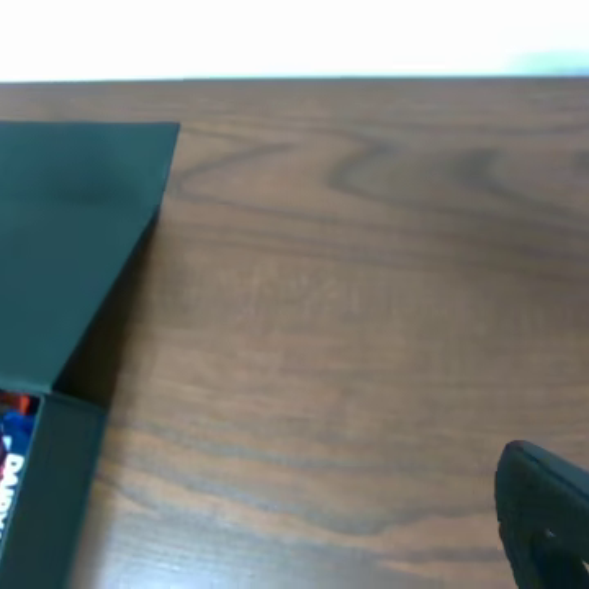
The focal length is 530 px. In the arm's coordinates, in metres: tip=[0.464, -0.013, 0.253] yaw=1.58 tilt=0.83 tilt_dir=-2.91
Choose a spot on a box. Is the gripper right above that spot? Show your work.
Box: at (48, 475)
Going straight down, the gripper lands at: (328, 496)
Gap right in the image ≈ -0.164 m
Gap up in the image ≈ 0.011 m
Image right, in the arm's axes = (cos(yaw), sin(yaw)) = (cos(1.58), sin(1.58)) = (-0.009, 1.000)
Image up, in the arm's axes = (-sin(yaw), cos(yaw)) = (-1.000, -0.009)
Move = gap right × image right + gap up × image up = -0.164 × (-0.009, 1.000) + 0.011 × (-1.000, -0.009) = (-0.010, -0.164) m
Goal = tip + move = (0.464, -0.013) + (-0.010, -0.164) = (0.454, -0.177) m
Distance to move = √((-0.010)² + (-0.164)²) = 0.164 m
Lined up (within 0.02 m)? 0.164 ≥ 0.02, so no
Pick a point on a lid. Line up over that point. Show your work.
Lid: at (40, 246)
Going straight down, the gripper lands at: (328, 496)
Gap right in the image ≈ -0.206 m
Gap up in the image ≈ 0.178 m
Image right, in the arm's axes = (cos(yaw), sin(yaw)) = (cos(1.58), sin(1.58)) = (-0.009, 1.000)
Image up, in the arm's axes = (-sin(yaw), cos(yaw)) = (-1.000, -0.009)
Move = gap right × image right + gap up × image up = -0.206 × (-0.009, 1.000) + 0.178 × (-1.000, -0.009) = (-0.176, -0.208) m
Goal = tip + move = (0.464, -0.013) + (-0.176, -0.208) = (0.288, -0.221) m
Distance to move = √((-0.176)² + (-0.208)²) = 0.272 m
Lined up to begin with (within 0.02 m)? 0.272 ≥ 0.02, so no
